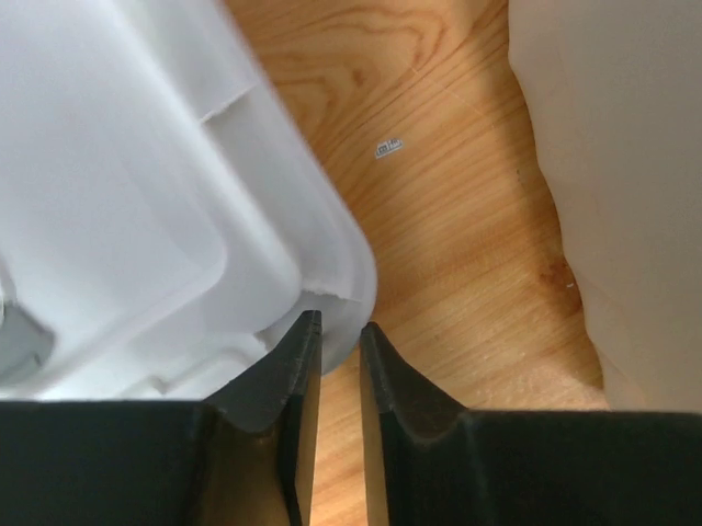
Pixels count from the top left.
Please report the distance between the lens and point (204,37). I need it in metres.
0.118 metres
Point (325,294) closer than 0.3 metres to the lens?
Yes
